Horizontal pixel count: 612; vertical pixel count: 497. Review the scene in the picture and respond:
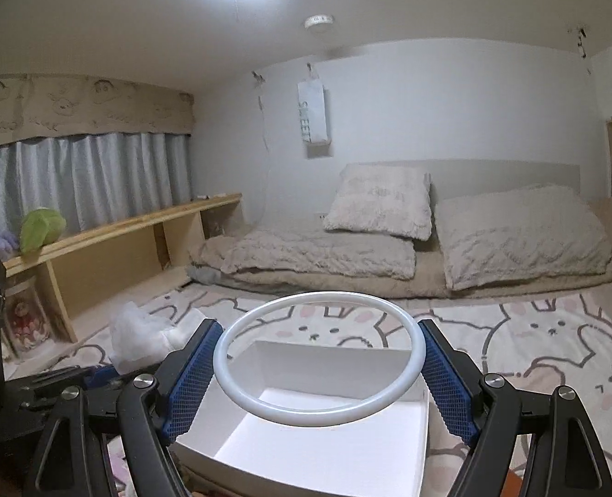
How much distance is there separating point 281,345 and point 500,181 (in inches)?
43.99

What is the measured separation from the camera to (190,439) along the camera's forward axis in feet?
1.006

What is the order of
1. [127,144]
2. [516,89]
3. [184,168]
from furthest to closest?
[184,168], [127,144], [516,89]

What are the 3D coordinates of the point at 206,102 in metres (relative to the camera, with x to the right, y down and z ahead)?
(-0.557, -0.806, 1.353)

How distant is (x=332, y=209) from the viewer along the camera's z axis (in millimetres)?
1039

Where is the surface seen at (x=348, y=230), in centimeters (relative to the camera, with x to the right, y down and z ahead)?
(15.2, -6.4, 100.6)

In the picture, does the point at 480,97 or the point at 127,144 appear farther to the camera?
the point at 127,144

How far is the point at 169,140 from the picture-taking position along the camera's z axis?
1302 mm

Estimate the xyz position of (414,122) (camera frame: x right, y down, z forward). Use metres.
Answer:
(0.457, -0.538, 1.058)

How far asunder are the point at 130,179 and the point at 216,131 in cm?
53.5

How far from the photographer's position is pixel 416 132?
1.068 metres

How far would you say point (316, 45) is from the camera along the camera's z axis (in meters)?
1.015

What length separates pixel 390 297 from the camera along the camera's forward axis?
82.2 cm

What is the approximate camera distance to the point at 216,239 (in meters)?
1.137

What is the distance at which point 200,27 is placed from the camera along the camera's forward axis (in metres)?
0.727

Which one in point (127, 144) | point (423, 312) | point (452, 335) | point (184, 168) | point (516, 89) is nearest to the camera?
point (452, 335)

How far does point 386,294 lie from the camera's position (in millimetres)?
821

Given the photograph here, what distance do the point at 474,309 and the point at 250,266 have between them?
717mm

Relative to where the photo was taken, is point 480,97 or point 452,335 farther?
point 480,97

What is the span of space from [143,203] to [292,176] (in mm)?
734

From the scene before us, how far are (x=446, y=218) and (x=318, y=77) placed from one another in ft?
2.752

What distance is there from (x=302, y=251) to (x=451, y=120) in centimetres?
83.3
